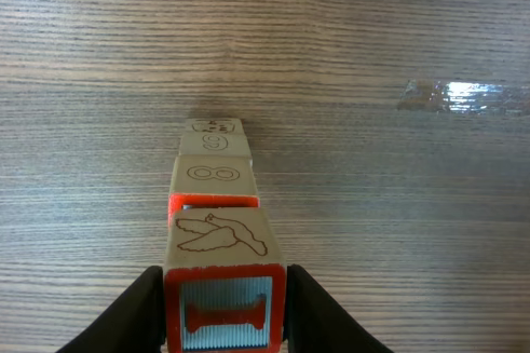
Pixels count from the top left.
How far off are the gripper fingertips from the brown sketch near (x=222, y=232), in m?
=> I estimate 0.014 m.
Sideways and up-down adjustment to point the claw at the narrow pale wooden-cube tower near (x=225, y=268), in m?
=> Move 0.000 m to the right and 0.012 m up to align with the narrow pale wooden-cube tower near (x=225, y=268).
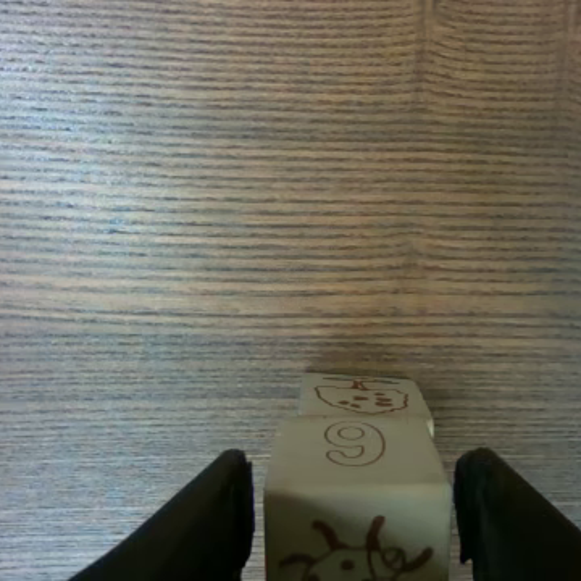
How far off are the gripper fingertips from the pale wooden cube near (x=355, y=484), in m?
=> I estimate 0.015 m.
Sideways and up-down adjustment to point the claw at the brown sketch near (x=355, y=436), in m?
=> Move 0.000 m to the left and 0.008 m up to align with the brown sketch near (x=355, y=436).
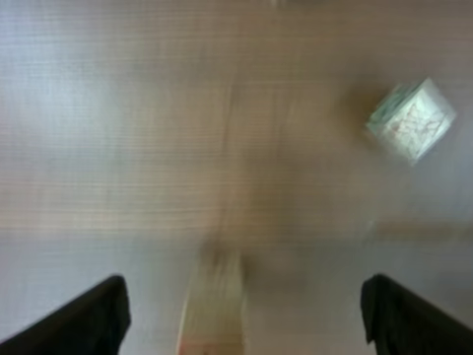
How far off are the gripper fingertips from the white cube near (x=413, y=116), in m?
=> I estimate 0.142 m.
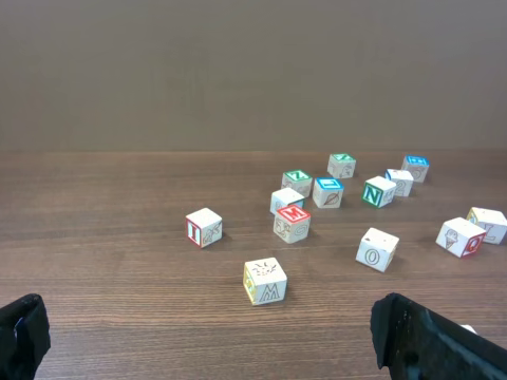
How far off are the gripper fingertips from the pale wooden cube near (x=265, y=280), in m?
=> I estimate 0.221 m.
